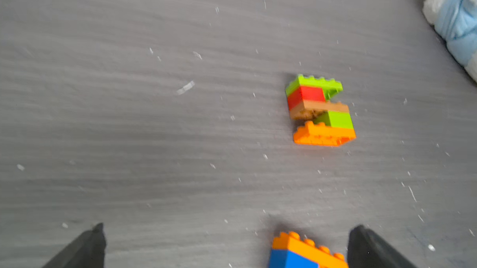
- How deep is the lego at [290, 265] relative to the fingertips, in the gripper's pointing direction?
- 76 millimetres
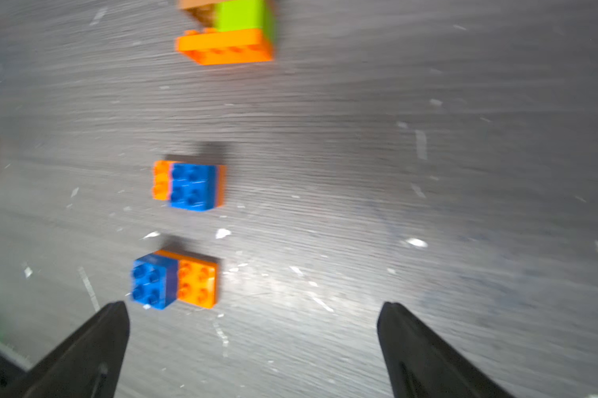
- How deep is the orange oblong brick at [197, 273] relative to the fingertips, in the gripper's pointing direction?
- 93 millimetres
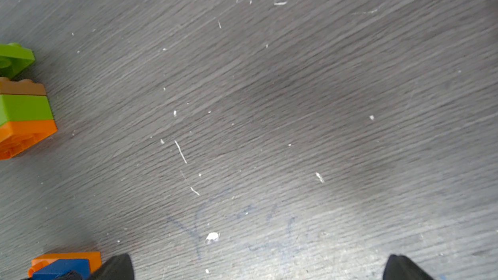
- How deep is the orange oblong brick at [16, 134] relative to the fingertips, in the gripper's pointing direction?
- 102 millimetres
